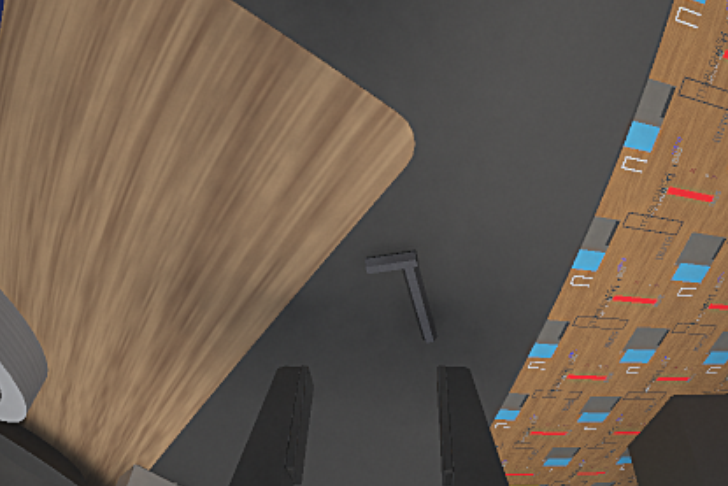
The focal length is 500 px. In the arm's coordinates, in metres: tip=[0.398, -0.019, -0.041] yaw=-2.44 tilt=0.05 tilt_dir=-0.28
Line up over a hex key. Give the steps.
Hex key: pixel (413, 286)
Going straight down, the gripper lands at: (380, 298)
Error right in the picture ≈ 0.010 m
Error up in the picture ≈ 0.010 m
Picture right, in the arm's axes = (cos(yaw), sin(yaw)) = (cos(-2.44), sin(-2.44)) = (-0.764, -0.645)
Picture up, in the arm's axes = (-sin(yaw), cos(yaw)) = (0.645, -0.764)
Move = error right * picture right + error up * picture up = 0.010 * (-0.764, -0.645) + 0.010 * (0.645, -0.764) = (-0.001, -0.014) m
Goal = tip + move = (0.398, -0.019) + (-0.001, -0.014) = (0.397, -0.033) m
Distance to move = sqrt((-0.001)^2 + (-0.014)^2) = 0.014 m
Lined up already (within 0.02 m)? 0.014 < 0.02, so yes
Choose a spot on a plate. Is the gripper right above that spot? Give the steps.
Plate: pixel (18, 464)
Going straight down, the gripper lands at: (380, 298)
Error right in the picture ≈ -0.299 m
Error up in the picture ≈ -0.205 m
Picture right, in the arm's axes = (cos(yaw), sin(yaw)) = (cos(-2.44), sin(-2.44)) = (-0.764, -0.645)
Picture up, in the arm's axes = (-sin(yaw), cos(yaw)) = (0.645, -0.764)
Move = error right * picture right + error up * picture up = -0.299 * (-0.764, -0.645) + (-0.205) * (0.645, -0.764) = (0.096, 0.349) m
Goal = tip + move = (0.398, -0.019) + (0.096, 0.349) = (0.494, 0.330) m
Distance to move = sqrt(0.096^2 + 0.349^2) = 0.362 m
Lined up (within 0.02 m)? 0.362 >= 0.02, so no
